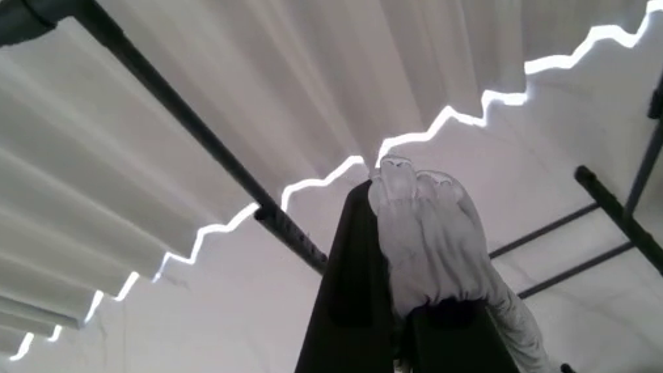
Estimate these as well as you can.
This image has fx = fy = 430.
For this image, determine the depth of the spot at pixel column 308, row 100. 133 cm
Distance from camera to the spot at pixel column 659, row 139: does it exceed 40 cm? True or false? true
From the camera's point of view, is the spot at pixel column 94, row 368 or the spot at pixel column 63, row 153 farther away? the spot at pixel column 94, row 368
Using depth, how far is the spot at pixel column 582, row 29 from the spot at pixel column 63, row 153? 168 cm
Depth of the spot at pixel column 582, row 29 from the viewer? 142 cm
